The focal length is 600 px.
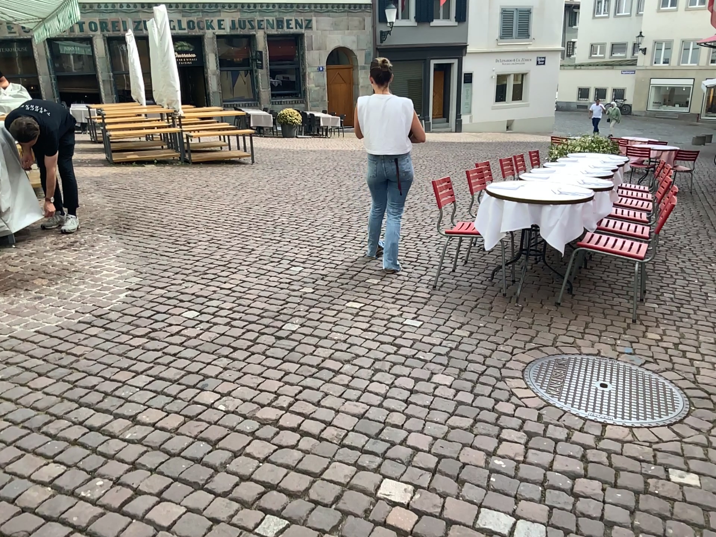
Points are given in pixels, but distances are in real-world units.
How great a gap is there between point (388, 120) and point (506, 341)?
184 centimetres

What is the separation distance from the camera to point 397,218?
463 cm

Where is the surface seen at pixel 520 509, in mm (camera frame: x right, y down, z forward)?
(558, 797, 1976)

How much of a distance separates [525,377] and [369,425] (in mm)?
920

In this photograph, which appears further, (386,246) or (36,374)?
(386,246)

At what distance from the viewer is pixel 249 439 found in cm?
230

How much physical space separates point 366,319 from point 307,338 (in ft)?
1.56

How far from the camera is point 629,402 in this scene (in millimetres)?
2689

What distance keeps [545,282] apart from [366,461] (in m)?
2.78

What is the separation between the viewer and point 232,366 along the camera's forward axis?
9.51 feet

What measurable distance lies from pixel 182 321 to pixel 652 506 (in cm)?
249

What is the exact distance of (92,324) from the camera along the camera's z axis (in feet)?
11.0

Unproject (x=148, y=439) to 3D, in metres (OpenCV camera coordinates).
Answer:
(-0.78, 0.65, 2.28)

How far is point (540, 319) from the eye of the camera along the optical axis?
3.74m

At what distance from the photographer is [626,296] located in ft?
14.0

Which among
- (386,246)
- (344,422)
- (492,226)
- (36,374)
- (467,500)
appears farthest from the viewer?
(386,246)

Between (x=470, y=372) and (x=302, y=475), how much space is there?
1167mm

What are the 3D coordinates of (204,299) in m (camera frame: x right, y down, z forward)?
(-0.94, 0.19, 3.81)

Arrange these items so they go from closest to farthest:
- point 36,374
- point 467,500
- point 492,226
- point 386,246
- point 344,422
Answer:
1. point 467,500
2. point 344,422
3. point 36,374
4. point 492,226
5. point 386,246

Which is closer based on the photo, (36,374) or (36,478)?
(36,478)

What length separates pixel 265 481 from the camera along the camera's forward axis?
206 cm

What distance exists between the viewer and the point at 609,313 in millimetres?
3904
